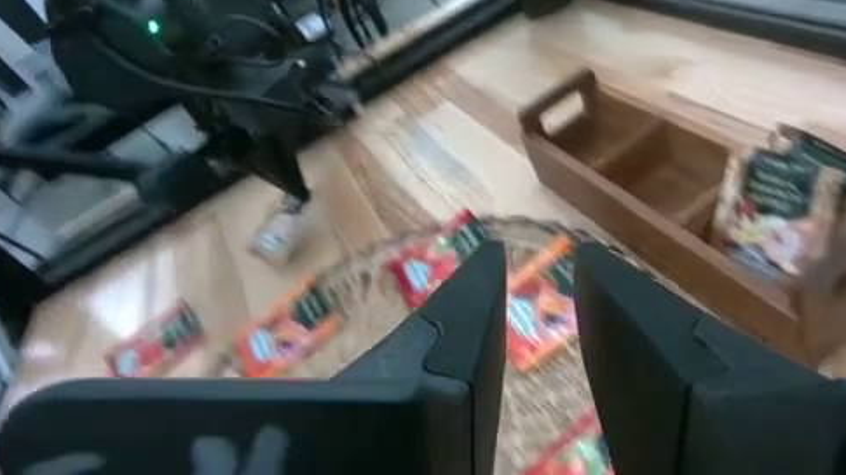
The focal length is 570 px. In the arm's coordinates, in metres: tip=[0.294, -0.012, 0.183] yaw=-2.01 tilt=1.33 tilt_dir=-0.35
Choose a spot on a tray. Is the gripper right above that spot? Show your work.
Tray: pixel (632, 161)
Spot straight below the gripper: below the picture
Error right in the picture: about 0.033 m
Error up in the picture: about 0.236 m
Picture right, in the arm's axes = (cos(yaw), sin(yaw)) = (cos(-2.01), sin(-2.01)) = (-0.425, -0.905)
Picture up, in the arm's axes = (-sin(yaw), cos(yaw)) = (0.905, -0.425)
Move = error right * picture right + error up * picture up = 0.033 * (-0.425, -0.905) + 0.236 * (0.905, -0.425) = (0.200, -0.130) m
Goal = tip + move = (0.294, -0.012) + (0.200, -0.130) = (0.494, -0.142) m
Length of the move = sqrt(0.200^2 + (-0.130)^2) = 0.239 m
Lined up (within 0.02 m)? 0.239 >= 0.02, so no
